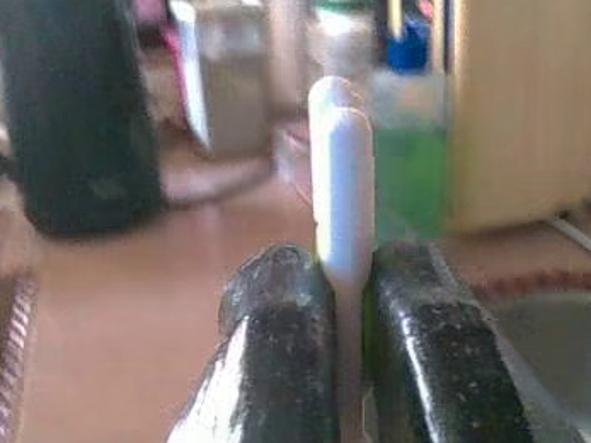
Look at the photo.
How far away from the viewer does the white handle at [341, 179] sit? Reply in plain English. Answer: 0.089 metres.
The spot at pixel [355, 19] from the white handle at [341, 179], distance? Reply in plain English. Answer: The distance is about 0.758 metres.
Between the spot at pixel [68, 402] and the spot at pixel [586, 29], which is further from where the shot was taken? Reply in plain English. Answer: That would be the spot at pixel [586, 29].
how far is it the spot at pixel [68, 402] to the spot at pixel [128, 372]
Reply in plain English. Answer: Best guess: 0.044 metres.
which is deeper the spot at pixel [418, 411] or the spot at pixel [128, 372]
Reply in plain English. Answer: Farther: the spot at pixel [128, 372]
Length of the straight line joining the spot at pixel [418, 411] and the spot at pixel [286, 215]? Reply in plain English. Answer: Close to 0.633 metres.
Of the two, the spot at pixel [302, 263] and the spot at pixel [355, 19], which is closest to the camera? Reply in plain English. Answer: The spot at pixel [302, 263], I think.
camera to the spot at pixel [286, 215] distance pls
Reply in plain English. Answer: Maybe 0.696 metres.
